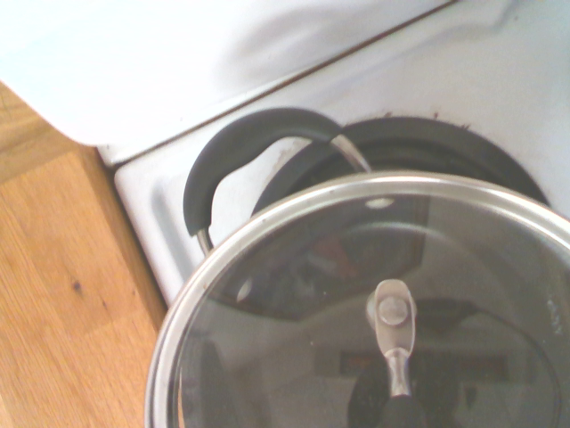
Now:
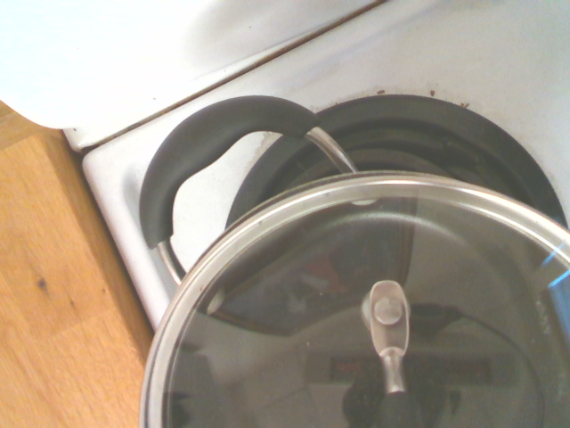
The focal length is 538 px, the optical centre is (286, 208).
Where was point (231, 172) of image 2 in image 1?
[250, 186]
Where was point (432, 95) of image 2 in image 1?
[435, 117]
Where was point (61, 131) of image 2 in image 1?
[95, 149]
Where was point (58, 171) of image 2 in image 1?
[93, 184]
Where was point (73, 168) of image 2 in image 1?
[106, 182]
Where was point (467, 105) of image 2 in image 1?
[467, 126]
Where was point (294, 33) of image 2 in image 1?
[309, 60]
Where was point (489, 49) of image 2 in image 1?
[488, 75]
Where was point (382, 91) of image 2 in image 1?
[389, 113]
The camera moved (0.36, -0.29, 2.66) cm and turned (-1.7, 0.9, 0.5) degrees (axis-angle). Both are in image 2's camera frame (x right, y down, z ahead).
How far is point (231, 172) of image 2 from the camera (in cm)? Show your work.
Same point in image 1: (250, 186)
Lens distortion: small
Corrected for the turn = (250, 186) rotated by (1.7, -0.9, -0.5) degrees = (241, 170)
Disparity in x = 241 - 231 = 10 px
Pixels from centre = 241 - 286 = -45 px
Depth = (focal length * move right - pixels from centre * move ahead) / disparity = (538 * 0.36 - (-45) * 2.66) / 10 = (193.68 - (-119.7)) / 10 = 313.38 / 10 = 31.3 cm
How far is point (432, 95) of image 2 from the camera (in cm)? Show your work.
Same point in image 1: (435, 117)
Lens distortion: small
Corrected for the turn = (435, 117) rotated by (1.7, -0.9, -0.5) degrees = (426, 100)
Disparity in x = 426 - 432 = -6 px, too small to triangulate
Estimated depth: about 29.5 cm
